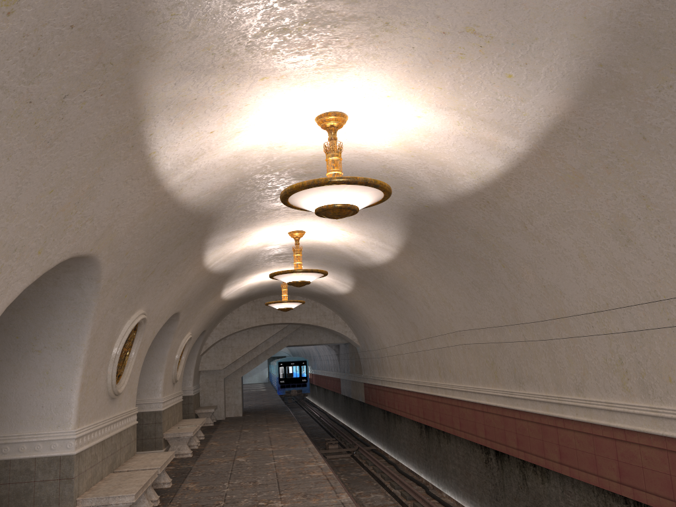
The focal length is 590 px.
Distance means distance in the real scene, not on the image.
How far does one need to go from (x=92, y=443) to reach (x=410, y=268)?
563cm

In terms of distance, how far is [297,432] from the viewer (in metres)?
15.2

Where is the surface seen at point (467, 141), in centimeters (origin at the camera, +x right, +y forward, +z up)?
(121, 547, 105)

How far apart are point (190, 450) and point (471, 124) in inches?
384

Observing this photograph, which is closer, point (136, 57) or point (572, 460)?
point (136, 57)

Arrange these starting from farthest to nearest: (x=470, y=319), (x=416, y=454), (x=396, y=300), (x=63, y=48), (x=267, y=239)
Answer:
(x=416, y=454) > (x=396, y=300) > (x=267, y=239) > (x=470, y=319) > (x=63, y=48)

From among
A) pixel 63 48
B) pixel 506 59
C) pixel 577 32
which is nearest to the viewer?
pixel 63 48

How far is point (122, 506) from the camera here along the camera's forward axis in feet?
20.8

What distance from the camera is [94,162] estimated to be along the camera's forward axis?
4068 millimetres

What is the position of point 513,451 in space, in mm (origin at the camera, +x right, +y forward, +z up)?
(2535, 8436, -2849)

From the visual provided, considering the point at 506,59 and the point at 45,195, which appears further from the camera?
the point at 506,59

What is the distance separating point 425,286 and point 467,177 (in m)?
4.36

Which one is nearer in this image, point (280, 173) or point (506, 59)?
point (506, 59)

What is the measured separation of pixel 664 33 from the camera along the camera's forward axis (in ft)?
11.0

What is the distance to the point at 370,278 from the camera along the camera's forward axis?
41.3 ft

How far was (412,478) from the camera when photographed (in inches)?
524

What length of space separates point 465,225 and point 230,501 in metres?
4.85

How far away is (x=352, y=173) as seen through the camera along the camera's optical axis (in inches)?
276

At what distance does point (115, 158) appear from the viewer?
14.1 feet

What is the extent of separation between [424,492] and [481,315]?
5340 millimetres

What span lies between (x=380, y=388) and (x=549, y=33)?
14.7m

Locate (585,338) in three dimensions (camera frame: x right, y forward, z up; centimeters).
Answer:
(268, 635, -93)

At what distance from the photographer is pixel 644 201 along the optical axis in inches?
181
